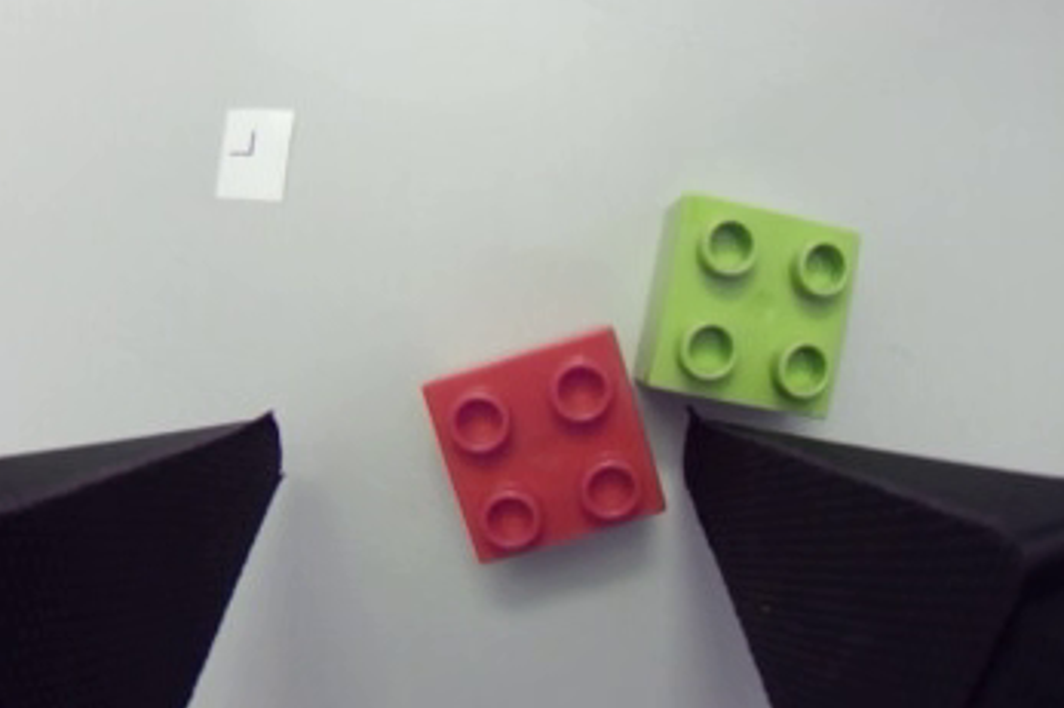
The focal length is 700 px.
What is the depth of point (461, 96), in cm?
12.9
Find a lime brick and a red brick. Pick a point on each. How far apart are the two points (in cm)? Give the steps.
Lime brick: pixel (758, 304), depth: about 10.2 cm
Red brick: pixel (547, 442), depth: about 10.4 cm
Gap across the image: about 3.9 cm
Depth gap = 10.4 - 10.2 = 0.2 cm
Total distance = sqrt(gap across the image^2 + depth gap^2) = sqrt(3.9^2 + 0.2^2) = 3.9 cm
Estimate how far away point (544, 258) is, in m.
0.126
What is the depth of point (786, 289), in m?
0.102
